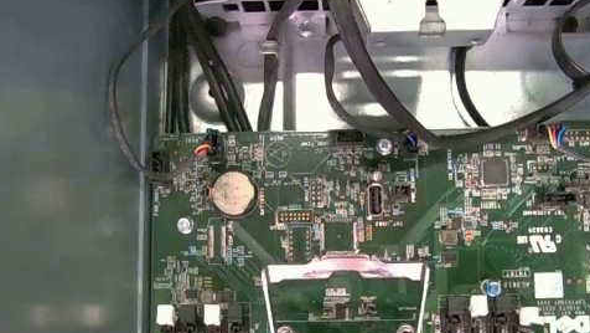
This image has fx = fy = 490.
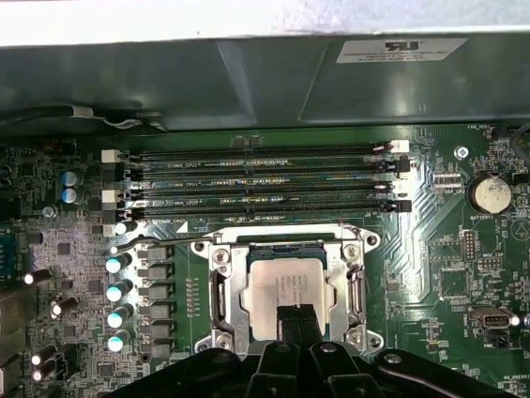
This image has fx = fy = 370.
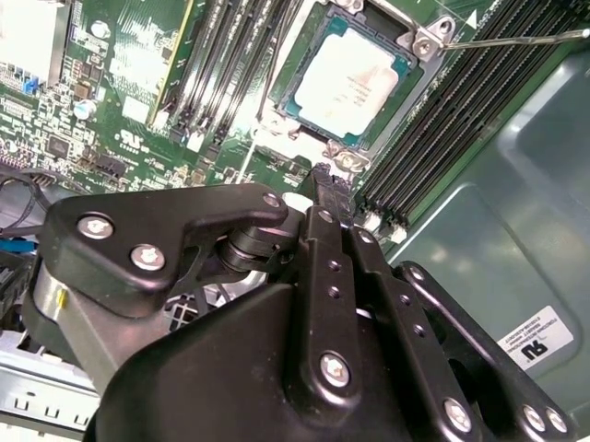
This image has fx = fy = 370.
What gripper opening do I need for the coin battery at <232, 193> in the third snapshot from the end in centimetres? 2.2 cm
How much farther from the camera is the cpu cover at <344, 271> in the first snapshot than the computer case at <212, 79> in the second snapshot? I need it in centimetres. 10.5 cm
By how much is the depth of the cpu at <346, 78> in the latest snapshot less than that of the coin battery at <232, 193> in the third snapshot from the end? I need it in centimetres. 4.3 cm
